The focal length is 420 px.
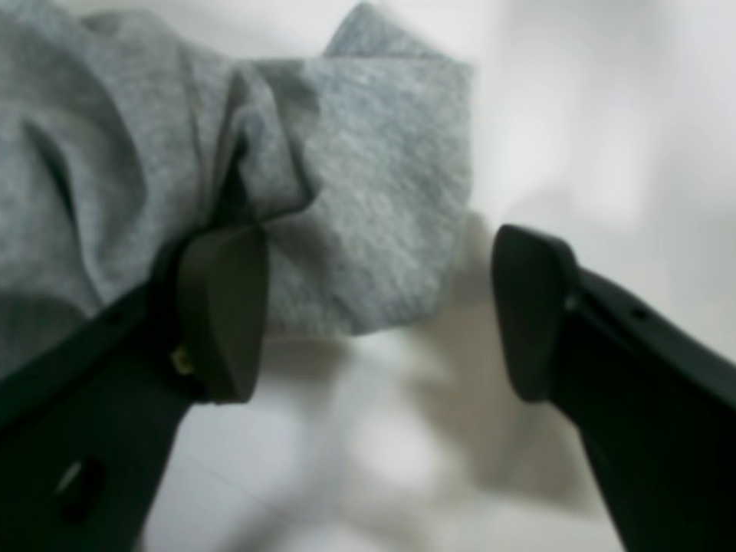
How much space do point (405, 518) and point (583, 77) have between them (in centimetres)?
13.3

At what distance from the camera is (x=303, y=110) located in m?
0.108

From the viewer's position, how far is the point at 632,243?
108 millimetres

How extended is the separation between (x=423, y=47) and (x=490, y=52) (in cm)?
2.0

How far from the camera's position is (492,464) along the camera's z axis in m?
0.112

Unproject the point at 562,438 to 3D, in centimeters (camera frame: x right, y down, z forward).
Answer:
(5.1, 4.3, 10.8)

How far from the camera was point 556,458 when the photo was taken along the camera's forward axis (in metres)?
0.108

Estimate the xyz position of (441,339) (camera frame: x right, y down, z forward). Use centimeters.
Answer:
(2.1, 1.8, 12.0)

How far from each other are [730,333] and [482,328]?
0.192 feet

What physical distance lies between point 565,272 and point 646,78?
0.247 feet

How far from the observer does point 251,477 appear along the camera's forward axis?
0.131 meters

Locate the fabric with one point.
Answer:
(115,169)

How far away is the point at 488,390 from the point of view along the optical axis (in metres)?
0.115

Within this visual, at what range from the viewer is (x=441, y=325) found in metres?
0.120

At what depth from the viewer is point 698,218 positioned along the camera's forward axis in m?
0.104
